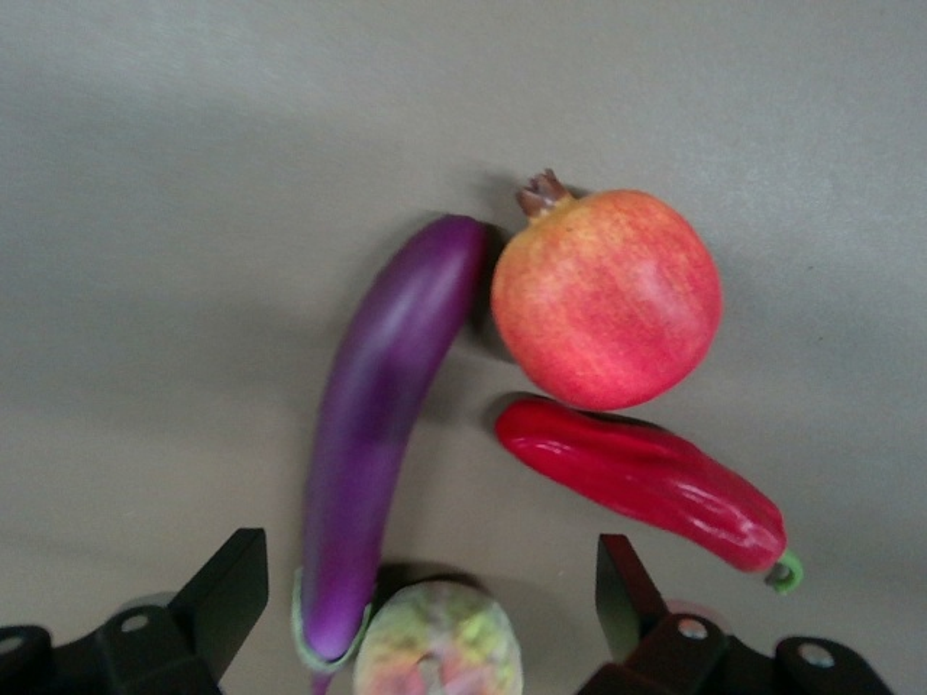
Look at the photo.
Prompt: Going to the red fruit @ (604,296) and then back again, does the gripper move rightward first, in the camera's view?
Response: Yes

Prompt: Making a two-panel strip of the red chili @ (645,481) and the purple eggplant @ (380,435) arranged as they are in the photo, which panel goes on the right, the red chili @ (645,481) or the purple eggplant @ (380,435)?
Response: The red chili

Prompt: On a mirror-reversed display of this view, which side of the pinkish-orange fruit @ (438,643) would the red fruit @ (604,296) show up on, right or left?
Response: Left

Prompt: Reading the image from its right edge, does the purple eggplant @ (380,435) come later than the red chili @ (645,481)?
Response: Yes

